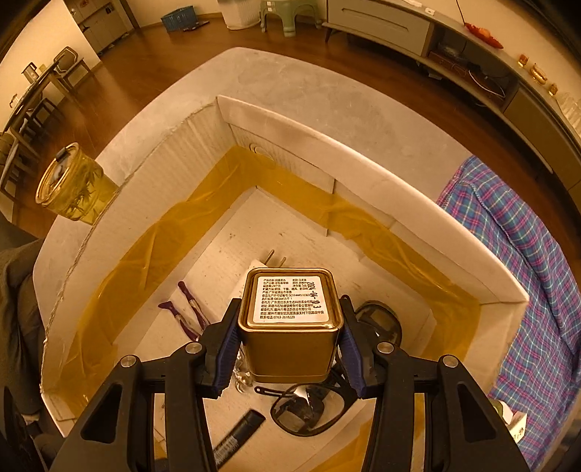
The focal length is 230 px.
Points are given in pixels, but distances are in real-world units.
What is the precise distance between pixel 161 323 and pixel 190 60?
6.124 feet

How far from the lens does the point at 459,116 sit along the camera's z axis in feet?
2.737

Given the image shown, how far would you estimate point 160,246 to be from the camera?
16.1 centimetres

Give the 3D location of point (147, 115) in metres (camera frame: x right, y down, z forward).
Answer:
(-0.260, -0.225, 0.318)

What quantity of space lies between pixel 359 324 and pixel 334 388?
96mm

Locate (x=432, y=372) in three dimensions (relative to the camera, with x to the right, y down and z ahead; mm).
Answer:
(52, 49, 60)

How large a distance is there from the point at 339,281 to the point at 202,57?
1847 millimetres

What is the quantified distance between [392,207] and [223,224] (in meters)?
0.166

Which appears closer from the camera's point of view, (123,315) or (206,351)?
(206,351)

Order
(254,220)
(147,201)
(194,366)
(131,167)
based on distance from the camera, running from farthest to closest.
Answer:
(131,167) → (254,220) → (147,201) → (194,366)

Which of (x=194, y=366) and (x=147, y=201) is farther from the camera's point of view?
(x=147, y=201)

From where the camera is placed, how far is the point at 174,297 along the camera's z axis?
0.205 metres

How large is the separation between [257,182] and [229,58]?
358 millimetres

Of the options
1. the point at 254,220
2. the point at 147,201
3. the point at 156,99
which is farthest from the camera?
the point at 156,99

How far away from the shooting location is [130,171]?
275 millimetres

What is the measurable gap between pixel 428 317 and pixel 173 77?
1814 millimetres

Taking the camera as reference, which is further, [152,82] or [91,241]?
[152,82]

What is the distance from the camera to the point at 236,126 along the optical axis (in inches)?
5.55

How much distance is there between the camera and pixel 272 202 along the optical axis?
22.8 cm

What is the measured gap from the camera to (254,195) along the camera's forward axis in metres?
0.231

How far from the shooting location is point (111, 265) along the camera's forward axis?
123 millimetres

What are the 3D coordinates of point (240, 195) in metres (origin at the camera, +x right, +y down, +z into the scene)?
(-0.049, -0.040, 0.220)

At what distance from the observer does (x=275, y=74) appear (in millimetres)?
313
